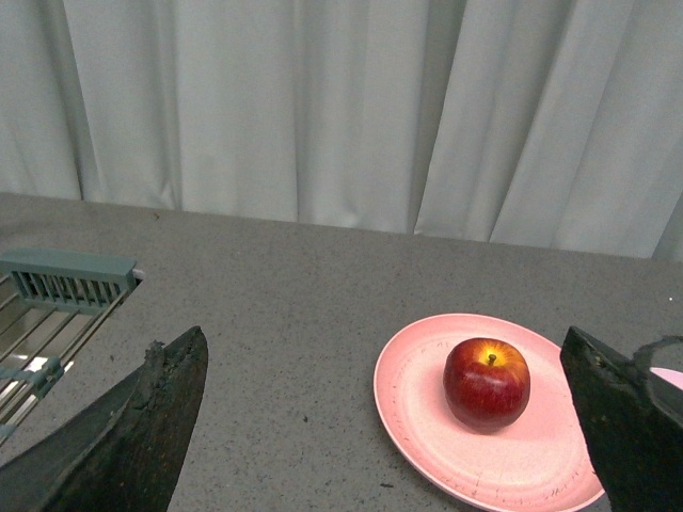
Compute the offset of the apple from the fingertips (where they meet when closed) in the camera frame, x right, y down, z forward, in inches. 4.6, 3.3, 10.4
